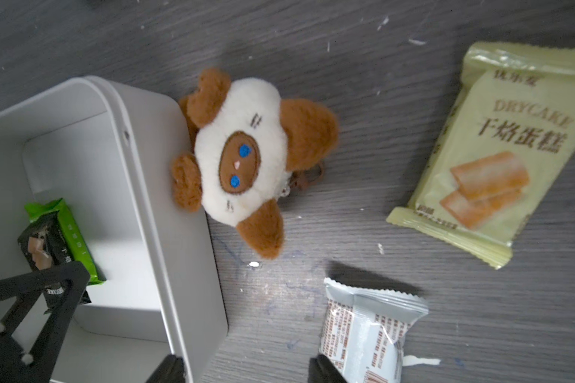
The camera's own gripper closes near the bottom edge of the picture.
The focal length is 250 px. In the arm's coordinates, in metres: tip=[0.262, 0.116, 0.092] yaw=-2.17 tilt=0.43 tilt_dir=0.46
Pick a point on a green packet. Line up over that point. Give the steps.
Green packet: pixel (534, 95)
Where the gripper would land: (301, 272)
Offset right in the picture ≈ 0.090 m
Offset up in the picture ≈ 0.094 m
Picture right, in the arm's axes = (cos(yaw), sin(yaw)) = (cos(-2.17), sin(-2.17)) = (-0.564, -0.826)
Picture up, in the arm's axes = (-sin(yaw), cos(yaw)) = (0.826, -0.564)
Move = offset right × picture right + offset up × picture up = 0.090 × (-0.564, -0.826) + 0.094 × (0.826, -0.564) = (0.027, -0.127) m
Goal = tip + move = (0.262, 0.116) + (0.027, -0.127) = (0.289, -0.011) m
Length of the move = √(0.027² + (-0.127)²) = 0.130 m
Lined up to begin with (within 0.02 m)? 0.130 ≥ 0.02, so no
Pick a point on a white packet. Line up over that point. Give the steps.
White packet: pixel (369, 317)
Where the gripper would land: (301, 272)
Offset right in the picture ≈ 0.043 m
Offset up in the picture ≈ -0.012 m
Picture right, in the arm's axes = (cos(yaw), sin(yaw)) = (cos(-2.17), sin(-2.17)) = (-0.564, -0.826)
Picture up, in the arm's axes = (-sin(yaw), cos(yaw)) = (0.826, -0.564)
Move = offset right × picture right + offset up × picture up = 0.043 × (-0.564, -0.826) + (-0.012) × (0.826, -0.564) = (-0.034, -0.029) m
Goal = tip + move = (0.262, 0.116) + (-0.034, -0.029) = (0.228, 0.087) m
Length of the move = √((-0.034)² + (-0.029)²) = 0.045 m
Lined up to begin with (within 0.02 m)? 0.045 ≥ 0.02, so no
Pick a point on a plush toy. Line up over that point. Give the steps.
Plush toy: pixel (260, 138)
Where the gripper would land: (301, 272)
Offset right in the picture ≈ -0.016 m
Offset up in the picture ≈ 0.079 m
Picture right, in the arm's axes = (cos(yaw), sin(yaw)) = (cos(-2.17), sin(-2.17)) = (-0.564, -0.826)
Picture up, in the arm's axes = (-sin(yaw), cos(yaw)) = (0.826, -0.564)
Move = offset right × picture right + offset up × picture up = -0.016 × (-0.564, -0.826) + 0.079 × (0.826, -0.564) = (0.074, -0.031) m
Goal = tip + move = (0.262, 0.116) + (0.074, -0.031) = (0.336, 0.085) m
Length of the move = √(0.074² + (-0.031)²) = 0.080 m
Lined up to begin with (within 0.02 m)? 0.080 ≥ 0.02, so no
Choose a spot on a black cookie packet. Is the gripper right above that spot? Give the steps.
Black cookie packet: pixel (43, 245)
Where the gripper would land: (301, 272)
Offset right in the picture ≈ -0.199 m
Offset up in the picture ≈ 0.004 m
Picture right, in the arm's axes = (cos(yaw), sin(yaw)) = (cos(-2.17), sin(-2.17)) = (-0.564, -0.826)
Picture up, in the arm's axes = (-sin(yaw), cos(yaw)) = (0.826, -0.564)
Move = offset right × picture right + offset up × picture up = -0.199 × (-0.564, -0.826) + 0.004 × (0.826, -0.564) = (0.116, 0.162) m
Goal = tip + move = (0.262, 0.116) + (0.116, 0.162) = (0.378, 0.278) m
Length of the move = √(0.116² + 0.162²) = 0.199 m
Lined up (within 0.02 m)? 0.199 ≥ 0.02, so no
